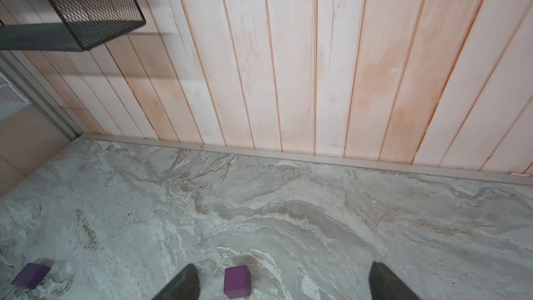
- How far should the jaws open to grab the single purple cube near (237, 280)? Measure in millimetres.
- 36 mm
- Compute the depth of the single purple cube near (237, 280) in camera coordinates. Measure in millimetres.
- 280 mm
